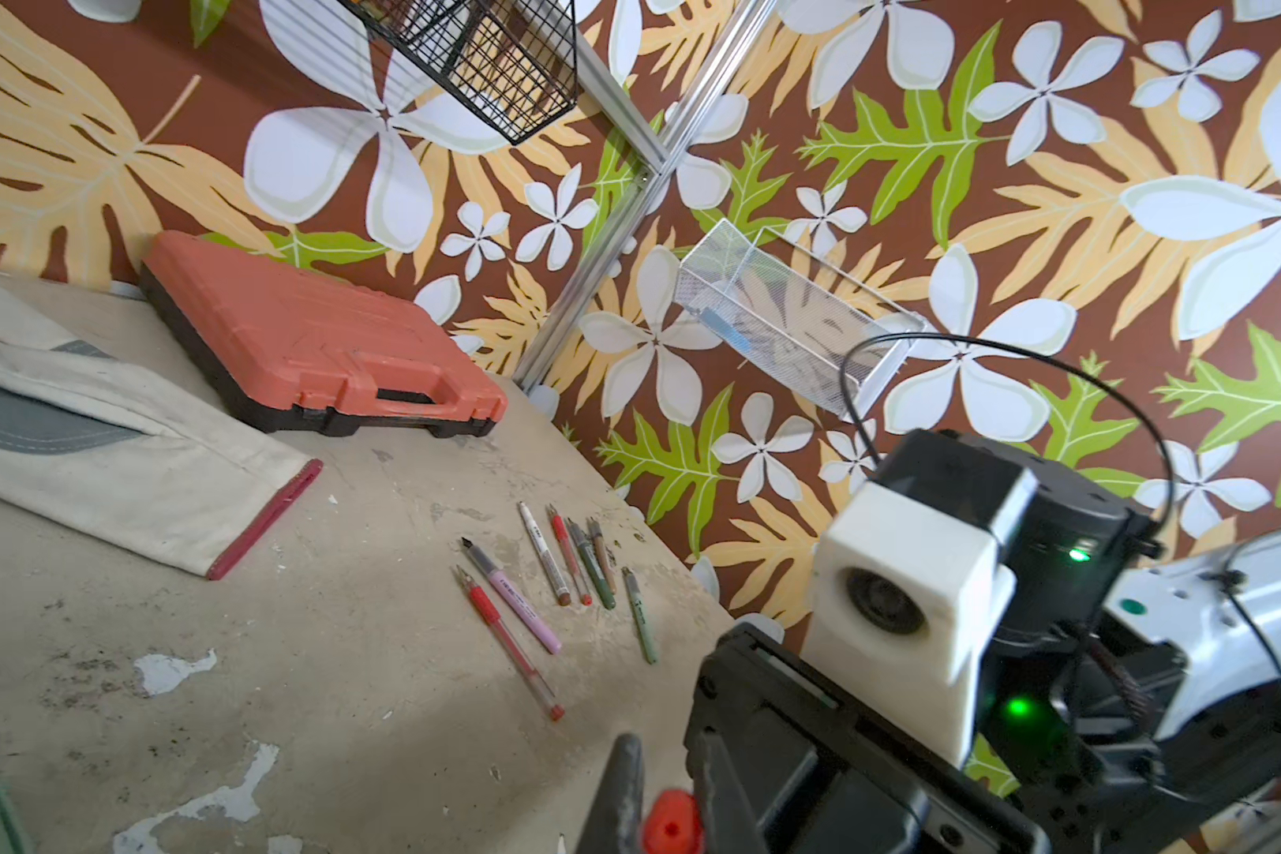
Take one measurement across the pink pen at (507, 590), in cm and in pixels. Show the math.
Physical size ≈ 12.2 cm
Opposite edges: (463, 538), (559, 651)
Size in pixels = √((559 − 463)² + (651 − 538)²) = 148 px
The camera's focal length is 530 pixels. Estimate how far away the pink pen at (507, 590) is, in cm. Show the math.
Depth = focal length × physical size / size in pixels = 530 × 12.2 / 148 = 43.7 cm
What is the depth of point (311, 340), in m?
0.431
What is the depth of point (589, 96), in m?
0.650
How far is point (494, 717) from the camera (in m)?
0.345
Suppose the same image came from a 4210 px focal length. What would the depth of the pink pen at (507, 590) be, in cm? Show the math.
Depth = focal length × physical size / size in pixels = 4210 × 12.2 / 148 = 347.0 cm
